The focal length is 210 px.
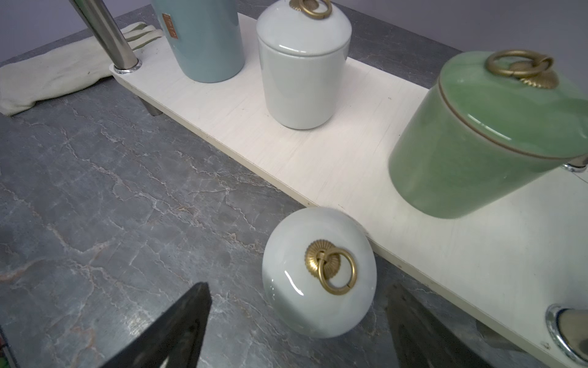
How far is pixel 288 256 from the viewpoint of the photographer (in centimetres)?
12.9

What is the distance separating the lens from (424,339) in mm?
67

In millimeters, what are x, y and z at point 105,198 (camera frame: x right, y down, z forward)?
(-220, 21, 238)

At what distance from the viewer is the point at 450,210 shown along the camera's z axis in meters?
0.156

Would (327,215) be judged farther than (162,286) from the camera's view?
No

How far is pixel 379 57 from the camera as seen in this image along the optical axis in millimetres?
399

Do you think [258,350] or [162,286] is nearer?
[258,350]

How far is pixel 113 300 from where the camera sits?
7.47 inches

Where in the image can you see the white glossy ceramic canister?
[287,305]

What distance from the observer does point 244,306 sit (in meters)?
0.191

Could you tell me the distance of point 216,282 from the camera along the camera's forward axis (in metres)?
0.199

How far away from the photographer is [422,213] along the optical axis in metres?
0.171

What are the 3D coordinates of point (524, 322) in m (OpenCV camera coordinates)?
(0.151, 0.088, 0.135)

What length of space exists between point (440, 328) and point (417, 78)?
41.2 centimetres

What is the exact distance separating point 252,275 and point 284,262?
0.093m

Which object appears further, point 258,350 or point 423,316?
point 258,350

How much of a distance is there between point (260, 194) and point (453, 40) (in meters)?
0.497

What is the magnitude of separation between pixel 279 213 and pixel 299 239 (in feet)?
0.343
